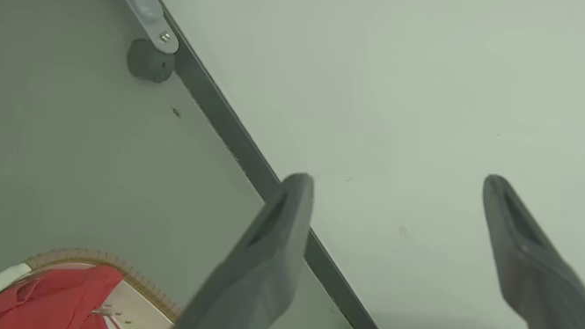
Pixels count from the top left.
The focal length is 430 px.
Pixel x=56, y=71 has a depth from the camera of 59.7 centimetres.
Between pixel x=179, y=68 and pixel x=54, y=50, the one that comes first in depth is pixel x=54, y=50.
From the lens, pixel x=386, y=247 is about 71.9 centimetres away.
